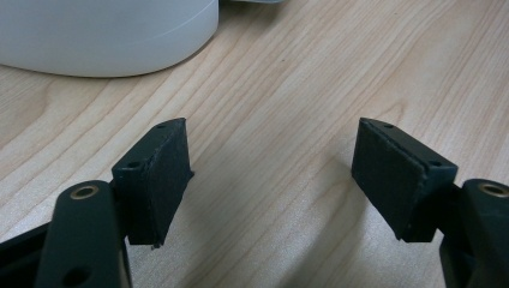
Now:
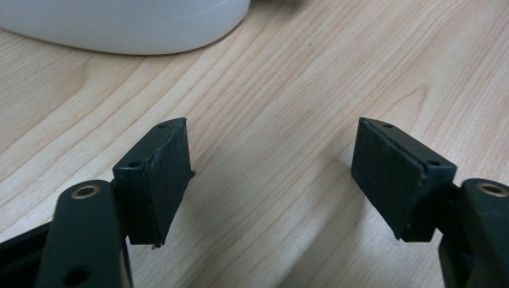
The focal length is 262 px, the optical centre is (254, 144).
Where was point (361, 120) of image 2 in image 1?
on the gripper
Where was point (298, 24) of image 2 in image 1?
[271, 39]
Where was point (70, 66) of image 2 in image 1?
[30, 91]
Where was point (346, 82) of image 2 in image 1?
[320, 100]
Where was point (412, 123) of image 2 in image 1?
hidden
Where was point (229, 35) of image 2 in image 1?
[200, 52]
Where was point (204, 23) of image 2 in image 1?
[169, 43]
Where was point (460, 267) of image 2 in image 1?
on the gripper
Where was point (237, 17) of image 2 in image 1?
[205, 35]
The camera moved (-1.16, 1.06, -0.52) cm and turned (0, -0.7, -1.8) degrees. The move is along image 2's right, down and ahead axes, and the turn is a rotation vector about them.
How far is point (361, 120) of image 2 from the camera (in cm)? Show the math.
In image 1: it moves with the camera, so can't triangulate
Depth by eye: about 8.9 cm
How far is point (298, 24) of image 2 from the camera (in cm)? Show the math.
In image 1: (271, 39)
Lens distortion: small
Corrected for the turn = (271, 39) rotated by (0, 0.7, 1.8) degrees = (278, 40)
Shift in x = 278 - 298 = -20 px
Pixels from centre = 278 - 254 = 24 px
Depth = (focal length * move right - pixels from centre * move ahead) / shift = (262 * (-1.16) - 24 * (-0.52)) / (-20) = (-303.92 - (-12.48)) / (-20) = -291.44 / (-20) = 14.6 cm
